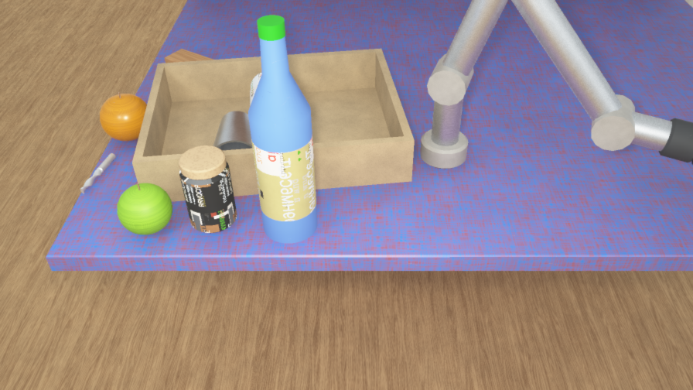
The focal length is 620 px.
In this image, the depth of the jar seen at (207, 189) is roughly 81 centimeters.
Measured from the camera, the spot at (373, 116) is 109 centimeters away.
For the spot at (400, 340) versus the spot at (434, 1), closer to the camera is the spot at (434, 1).
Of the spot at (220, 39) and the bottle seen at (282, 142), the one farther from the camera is the spot at (220, 39).
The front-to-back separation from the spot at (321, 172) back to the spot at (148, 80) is 29 centimeters.
